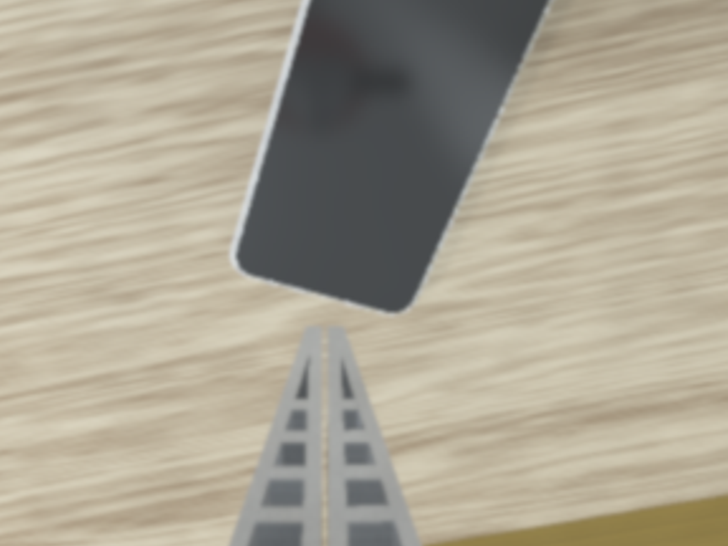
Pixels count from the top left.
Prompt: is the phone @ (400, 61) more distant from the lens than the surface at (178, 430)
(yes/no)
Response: No.

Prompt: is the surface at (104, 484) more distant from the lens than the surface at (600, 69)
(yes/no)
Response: Yes.

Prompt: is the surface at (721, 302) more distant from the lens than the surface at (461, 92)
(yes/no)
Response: Yes.

